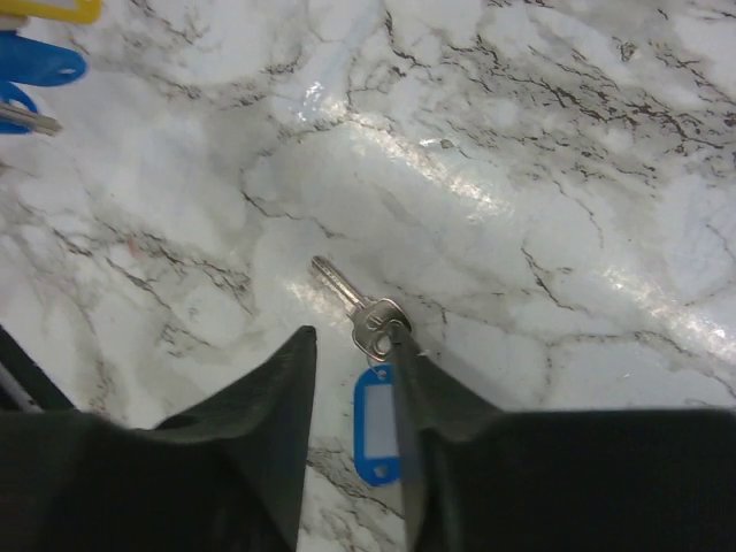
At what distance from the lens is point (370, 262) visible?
18.8 centimetres

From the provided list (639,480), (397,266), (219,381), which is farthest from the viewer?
(219,381)

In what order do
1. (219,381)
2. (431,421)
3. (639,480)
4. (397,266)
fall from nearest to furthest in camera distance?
(639,480), (431,421), (397,266), (219,381)

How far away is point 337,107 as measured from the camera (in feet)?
0.63

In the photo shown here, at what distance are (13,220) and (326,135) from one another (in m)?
0.19

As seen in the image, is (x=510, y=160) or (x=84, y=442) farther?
(x=510, y=160)

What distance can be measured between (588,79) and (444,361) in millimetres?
118

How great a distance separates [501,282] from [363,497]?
0.348ft

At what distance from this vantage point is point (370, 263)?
188mm

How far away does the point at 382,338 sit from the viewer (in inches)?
7.33

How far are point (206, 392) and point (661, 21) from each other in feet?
0.78

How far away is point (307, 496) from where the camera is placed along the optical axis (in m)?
0.20

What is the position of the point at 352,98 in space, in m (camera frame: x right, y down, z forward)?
(-0.008, -0.076, 0.191)

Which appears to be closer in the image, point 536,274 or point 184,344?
point 536,274

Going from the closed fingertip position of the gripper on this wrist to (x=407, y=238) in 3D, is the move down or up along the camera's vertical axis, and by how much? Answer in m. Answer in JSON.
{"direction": "up", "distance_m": 0.036}

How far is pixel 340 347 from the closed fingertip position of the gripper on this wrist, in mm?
44

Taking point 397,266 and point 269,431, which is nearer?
point 269,431

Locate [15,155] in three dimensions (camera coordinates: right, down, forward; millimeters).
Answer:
(-201, -69, 252)

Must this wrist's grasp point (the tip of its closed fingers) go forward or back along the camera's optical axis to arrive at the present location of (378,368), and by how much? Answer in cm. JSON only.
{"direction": "forward", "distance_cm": 3.6}

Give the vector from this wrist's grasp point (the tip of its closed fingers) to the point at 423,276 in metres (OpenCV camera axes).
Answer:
(0.027, -0.020, 0.032)

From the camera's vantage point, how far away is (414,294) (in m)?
0.18

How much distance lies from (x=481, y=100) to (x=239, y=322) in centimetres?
14.0

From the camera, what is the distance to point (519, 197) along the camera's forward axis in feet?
0.56

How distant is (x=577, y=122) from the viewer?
0.539ft

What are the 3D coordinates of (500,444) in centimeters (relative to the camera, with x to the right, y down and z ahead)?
(1.0, 1.2, 3.4)

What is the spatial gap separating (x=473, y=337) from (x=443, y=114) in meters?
0.09

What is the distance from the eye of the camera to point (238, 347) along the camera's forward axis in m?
0.21
